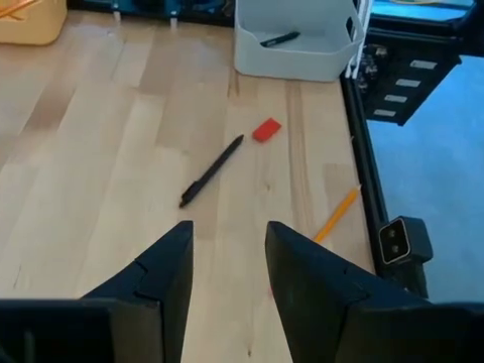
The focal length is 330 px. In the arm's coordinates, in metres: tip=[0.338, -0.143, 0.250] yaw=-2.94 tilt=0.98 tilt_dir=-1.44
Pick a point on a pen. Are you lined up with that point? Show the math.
Pen: pixel (213, 170)
Spot straight below the gripper: (185, 358)
Error right in the picture ≈ 0.032 m
Error up in the picture ≈ 0.221 m
Picture right, in the arm's axes = (cos(yaw), sin(yaw)) = (cos(-2.94), sin(-2.94)) = (-0.980, -0.200)
Picture up, in the arm's axes = (-sin(yaw), cos(yaw)) = (0.200, -0.980)
Move = error right · picture right + error up · picture up = 0.032 · (-0.980, -0.200) + 0.221 · (0.200, -0.980) = (0.013, -0.223) m
Target = tip + move = (0.338, -0.143) + (0.013, -0.223) = (0.351, -0.366) m
Distance to move = √(0.013² + (-0.223)²) = 0.223 m
Lined up (within 0.02 m)? 0.223 ≥ 0.02, so no
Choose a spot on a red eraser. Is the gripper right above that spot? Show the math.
Red eraser: pixel (266, 129)
Spot straight below the gripper: (185, 358)
Error right in the picture ≈ 0.112 m
Error up in the picture ≈ 0.299 m
Picture right, in the arm's axes = (cos(yaw), sin(yaw)) = (cos(-2.94), sin(-2.94)) = (-0.980, -0.200)
Picture up, in the arm's axes = (-sin(yaw), cos(yaw)) = (0.200, -0.980)
Move = error right · picture right + error up · picture up = 0.112 · (-0.980, -0.200) + 0.299 · (0.200, -0.980) = (-0.050, -0.315) m
Target = tip + move = (0.338, -0.143) + (-0.050, -0.315) = (0.288, -0.458) m
Distance to move = √((-0.050)² + (-0.315)²) = 0.319 m
Lined up (within 0.02 m)? 0.319 ≥ 0.02, so no
